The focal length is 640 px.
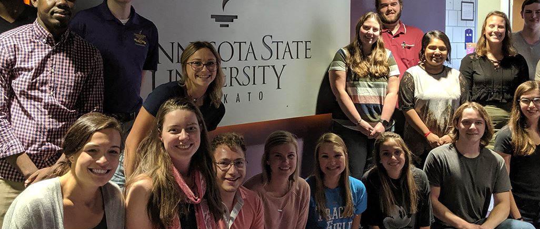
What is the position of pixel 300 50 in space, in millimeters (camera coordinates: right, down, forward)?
(212, -439, 4389)

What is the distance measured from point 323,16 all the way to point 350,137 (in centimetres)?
89

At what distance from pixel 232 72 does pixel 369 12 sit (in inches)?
38.1

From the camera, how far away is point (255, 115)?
4117 mm

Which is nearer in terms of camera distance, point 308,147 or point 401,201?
point 401,201

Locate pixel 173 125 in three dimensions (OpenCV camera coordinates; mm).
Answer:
(-373, 43, 2453)

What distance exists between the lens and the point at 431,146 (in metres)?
4.14

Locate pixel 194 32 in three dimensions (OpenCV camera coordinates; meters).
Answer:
(-0.44, -0.48, 3.73)

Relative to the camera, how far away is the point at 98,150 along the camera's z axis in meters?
2.13

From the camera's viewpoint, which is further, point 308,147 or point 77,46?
point 308,147

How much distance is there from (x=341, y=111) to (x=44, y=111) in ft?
7.66

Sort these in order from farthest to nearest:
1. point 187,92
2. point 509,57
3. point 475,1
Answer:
1. point 475,1
2. point 509,57
3. point 187,92

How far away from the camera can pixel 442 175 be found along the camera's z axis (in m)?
3.58

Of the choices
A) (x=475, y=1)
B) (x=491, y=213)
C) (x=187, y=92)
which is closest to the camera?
(x=187, y=92)

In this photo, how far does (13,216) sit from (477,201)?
2.53m

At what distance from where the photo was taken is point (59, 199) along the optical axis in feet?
6.89

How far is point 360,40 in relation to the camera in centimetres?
424

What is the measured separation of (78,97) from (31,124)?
250 millimetres

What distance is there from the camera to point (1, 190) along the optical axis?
2.64 m

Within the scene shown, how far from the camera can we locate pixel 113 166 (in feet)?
7.11

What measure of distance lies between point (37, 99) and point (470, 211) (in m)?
2.39

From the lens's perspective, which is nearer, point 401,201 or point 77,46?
point 77,46

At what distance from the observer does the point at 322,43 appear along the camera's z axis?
179 inches
